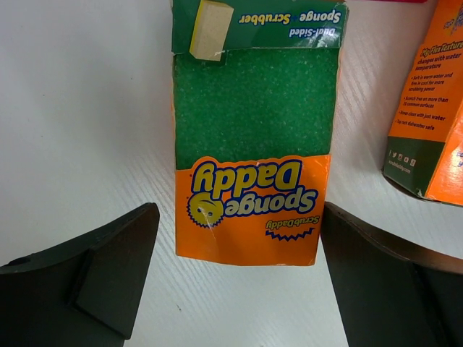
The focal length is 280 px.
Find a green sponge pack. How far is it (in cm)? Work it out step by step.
Pixel: (256, 64)
Opposite edges: (176, 132), (331, 132)
Apparent size = 331 - 176 = 155 px
Real size ≈ 6.6 cm
Depth = focal length · real size / apparent size = 280 · 6.6 / 155 = 11.9 cm
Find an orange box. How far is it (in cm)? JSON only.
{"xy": [423, 163], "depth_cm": 12.8}
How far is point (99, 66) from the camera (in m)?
0.163
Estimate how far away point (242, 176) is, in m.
0.124
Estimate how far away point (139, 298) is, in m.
0.125
